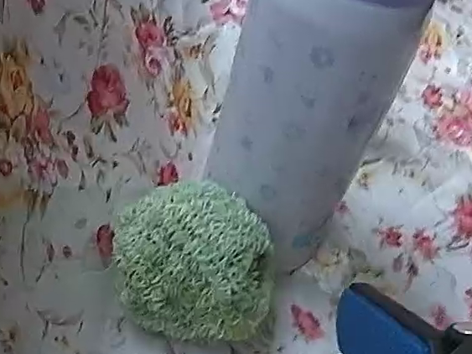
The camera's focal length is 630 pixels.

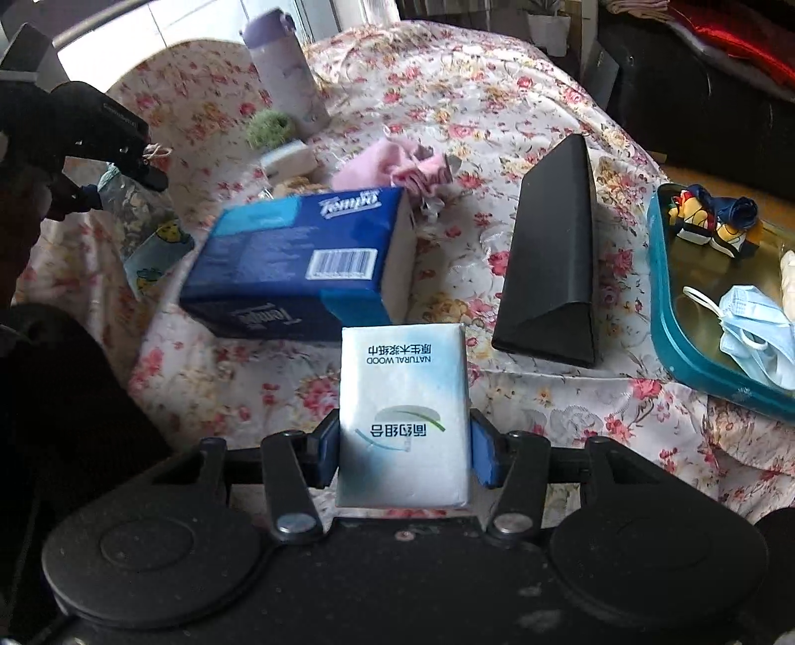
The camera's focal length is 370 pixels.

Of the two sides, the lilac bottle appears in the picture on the left.
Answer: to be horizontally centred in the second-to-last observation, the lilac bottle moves left.
